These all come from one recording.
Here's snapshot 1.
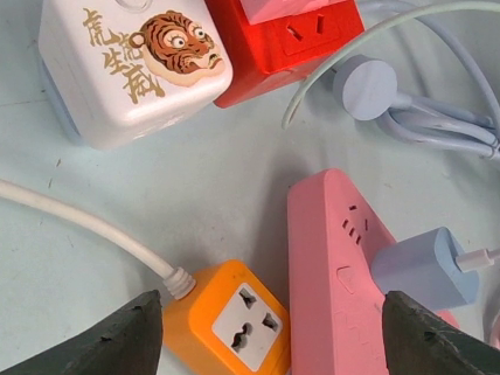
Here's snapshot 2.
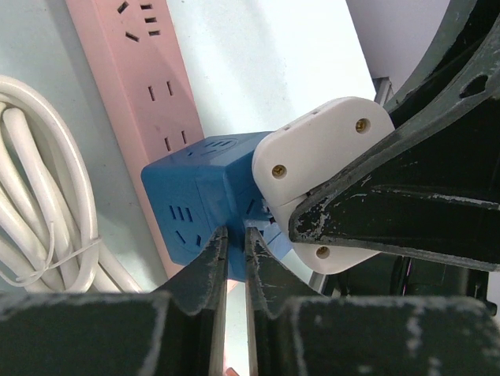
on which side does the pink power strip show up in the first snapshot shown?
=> Right.
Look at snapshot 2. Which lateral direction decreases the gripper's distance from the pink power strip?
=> Left.
